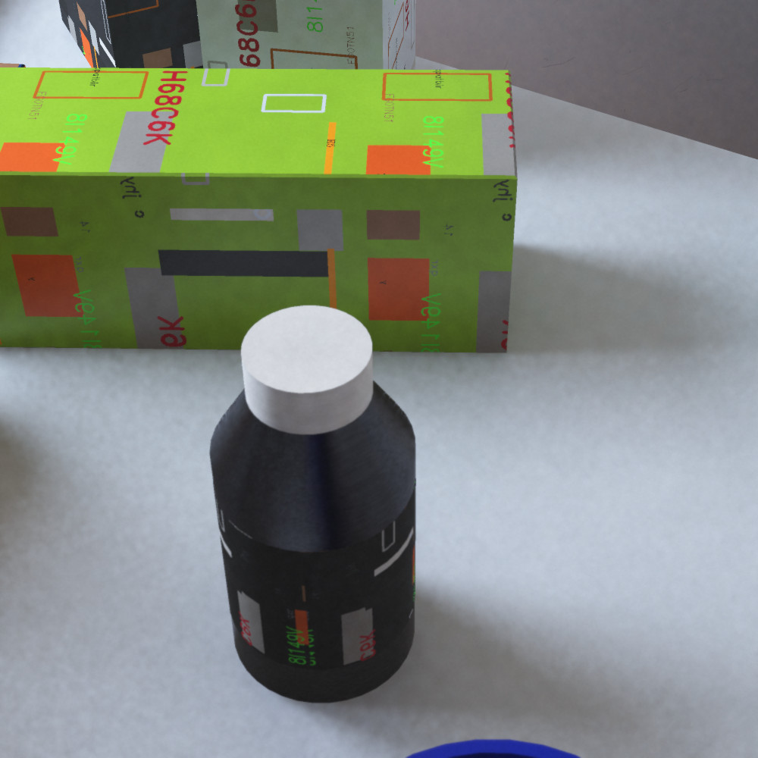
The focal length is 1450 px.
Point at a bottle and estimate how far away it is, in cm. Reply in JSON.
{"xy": [316, 510], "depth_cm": 33.3}
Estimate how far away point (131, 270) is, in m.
0.463
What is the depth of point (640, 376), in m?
0.474
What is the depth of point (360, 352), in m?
0.329
